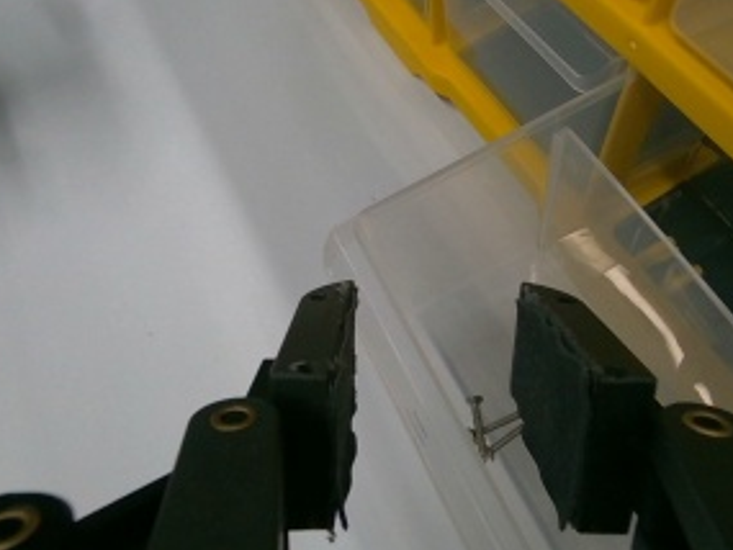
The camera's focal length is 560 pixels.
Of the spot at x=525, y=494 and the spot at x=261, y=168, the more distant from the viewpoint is the spot at x=261, y=168.
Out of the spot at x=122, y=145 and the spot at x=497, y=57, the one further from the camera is the spot at x=122, y=145.
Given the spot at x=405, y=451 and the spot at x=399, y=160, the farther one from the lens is the spot at x=399, y=160.
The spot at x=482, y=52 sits 25.6 cm from the camera.
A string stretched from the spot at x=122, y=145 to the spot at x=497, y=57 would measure 22.3 cm.
